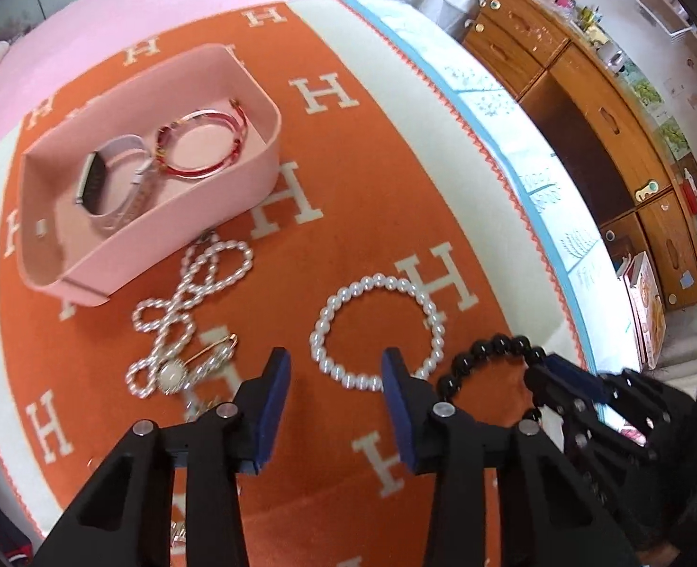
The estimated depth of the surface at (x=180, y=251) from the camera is 0.15 meters.
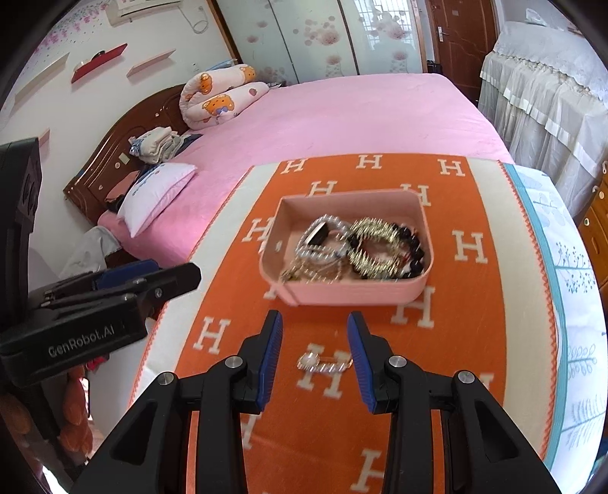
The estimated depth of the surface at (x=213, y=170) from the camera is 0.85 meters.
